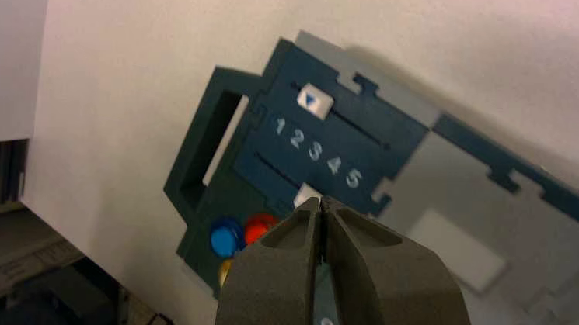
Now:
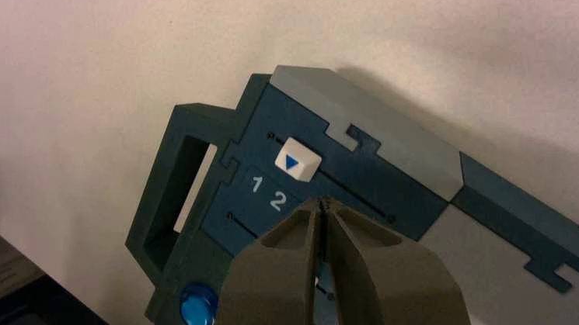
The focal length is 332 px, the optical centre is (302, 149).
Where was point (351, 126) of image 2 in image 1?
[356, 73]
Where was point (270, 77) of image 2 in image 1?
[293, 41]
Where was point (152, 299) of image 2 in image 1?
[185, 237]
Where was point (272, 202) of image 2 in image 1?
[292, 141]
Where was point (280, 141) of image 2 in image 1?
[301, 89]
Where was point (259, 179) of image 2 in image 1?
[282, 122]
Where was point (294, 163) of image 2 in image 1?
[313, 99]
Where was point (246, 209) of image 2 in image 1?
[271, 147]
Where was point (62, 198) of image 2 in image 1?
[94, 172]
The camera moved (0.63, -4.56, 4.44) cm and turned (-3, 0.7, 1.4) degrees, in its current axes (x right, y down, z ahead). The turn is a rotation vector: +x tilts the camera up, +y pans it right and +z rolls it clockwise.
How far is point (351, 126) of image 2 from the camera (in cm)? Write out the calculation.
Match in image 1: (356, 73)
Lens distortion: small
Corrected for the turn = (356, 73) rotated by (3, -0.7, -1.4) degrees = (350, 53)
Parallax in y = 53 - 126 = -73 px
Pixels from centre = 53 - 149 = -96 px
Depth = (focal length * move down - pixels from centre * move ahead) / parallax = (332 * (-4.56) - (-96) * 4.44) / (-73) = (-1513.92 - (-426.24)) / (-73) = -1087.68 / (-73) = 14.9 cm
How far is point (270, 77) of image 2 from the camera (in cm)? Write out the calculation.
Match in image 1: (293, 41)
Lens distortion: small
Corrected for the turn = (293, 41) rotated by (3, -0.7, -1.4) degrees = (286, 22)
Parallax in y = 22 - 77 = -55 px
Pixels from centre = 22 - 149 = -127 px
Depth = (focal length * move down - pixels from centre * move ahead) / parallax = (332 * (-4.56) - (-127) * 4.44) / (-55) = (-1513.92 - (-563.88)) / (-55) = -950.04 / (-55) = 17.3 cm
